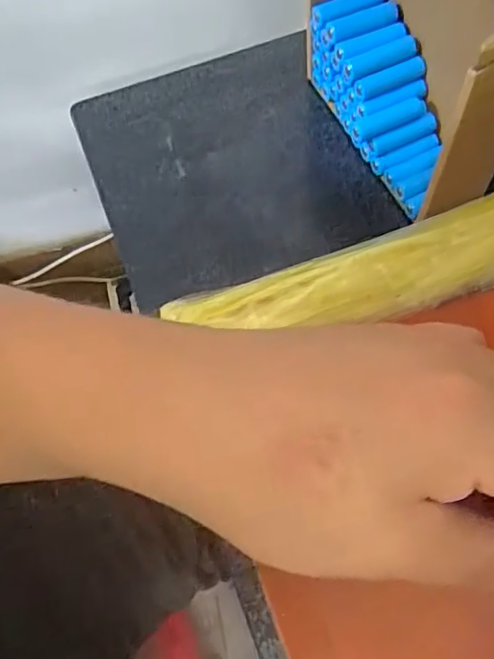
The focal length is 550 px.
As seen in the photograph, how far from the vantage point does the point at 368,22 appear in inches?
13.67

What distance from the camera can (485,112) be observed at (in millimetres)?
270

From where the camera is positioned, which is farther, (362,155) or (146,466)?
(362,155)

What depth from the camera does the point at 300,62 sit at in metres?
0.418

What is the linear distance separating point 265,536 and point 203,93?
1.195 ft

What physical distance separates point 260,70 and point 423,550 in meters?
0.387

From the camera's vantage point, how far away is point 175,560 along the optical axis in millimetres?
420

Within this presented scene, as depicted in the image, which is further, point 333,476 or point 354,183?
point 354,183

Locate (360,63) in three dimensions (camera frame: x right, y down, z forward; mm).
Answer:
(74, -174, 345)

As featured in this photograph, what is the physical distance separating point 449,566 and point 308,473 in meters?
0.049

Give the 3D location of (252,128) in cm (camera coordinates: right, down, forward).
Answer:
(0.4, -15.1, 40.6)

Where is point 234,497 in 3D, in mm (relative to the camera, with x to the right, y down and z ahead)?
(-3, 46, 154)

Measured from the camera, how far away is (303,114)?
1.324 ft

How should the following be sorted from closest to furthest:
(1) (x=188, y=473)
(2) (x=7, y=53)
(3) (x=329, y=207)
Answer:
(1) (x=188, y=473) < (3) (x=329, y=207) < (2) (x=7, y=53)

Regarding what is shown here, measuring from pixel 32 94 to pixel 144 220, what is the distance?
41.9 cm

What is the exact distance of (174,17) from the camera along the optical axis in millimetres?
664

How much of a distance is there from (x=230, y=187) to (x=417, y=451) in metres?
0.292

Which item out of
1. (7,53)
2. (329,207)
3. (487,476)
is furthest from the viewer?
(7,53)

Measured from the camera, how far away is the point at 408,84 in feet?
1.165

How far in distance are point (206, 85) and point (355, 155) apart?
0.133 metres

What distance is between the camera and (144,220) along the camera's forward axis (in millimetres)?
387

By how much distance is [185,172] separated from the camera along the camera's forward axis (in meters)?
0.393

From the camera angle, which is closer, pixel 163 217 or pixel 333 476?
pixel 333 476
